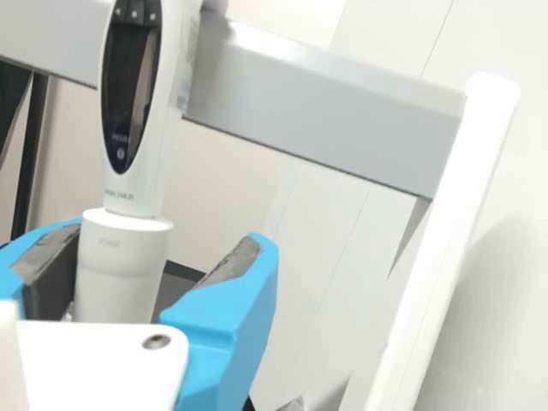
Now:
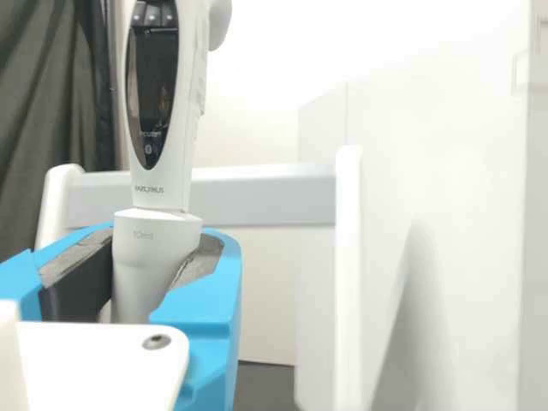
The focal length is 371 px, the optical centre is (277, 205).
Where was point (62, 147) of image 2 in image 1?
out of view
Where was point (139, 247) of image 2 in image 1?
moved
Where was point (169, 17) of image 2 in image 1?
moved
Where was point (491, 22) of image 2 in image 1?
out of view
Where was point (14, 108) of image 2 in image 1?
out of view
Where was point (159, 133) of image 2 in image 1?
moved
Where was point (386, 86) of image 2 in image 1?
out of view
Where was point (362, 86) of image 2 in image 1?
out of view
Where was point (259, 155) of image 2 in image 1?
hidden
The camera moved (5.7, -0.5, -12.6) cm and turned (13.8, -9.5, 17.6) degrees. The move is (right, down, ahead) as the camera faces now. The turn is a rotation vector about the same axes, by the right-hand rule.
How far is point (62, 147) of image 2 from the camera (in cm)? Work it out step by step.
Match in image 1: out of view, so can't triangulate
Depth by eye ~ 116.4 cm
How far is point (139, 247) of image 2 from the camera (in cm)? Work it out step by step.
Match in image 1: it moved, so can't triangulate
Depth by eye ~ 10.9 cm
